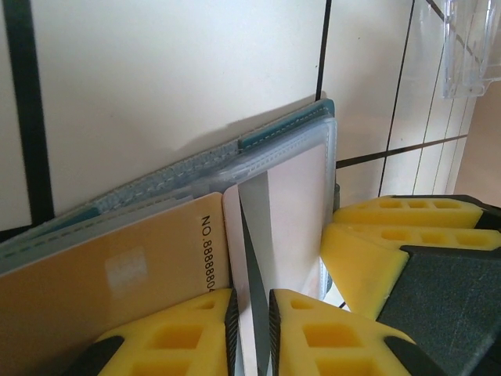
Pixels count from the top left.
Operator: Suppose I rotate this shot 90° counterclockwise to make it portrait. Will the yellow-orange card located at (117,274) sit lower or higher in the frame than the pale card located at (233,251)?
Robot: Lower.
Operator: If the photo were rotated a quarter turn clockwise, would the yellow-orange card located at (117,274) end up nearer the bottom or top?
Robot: Top.
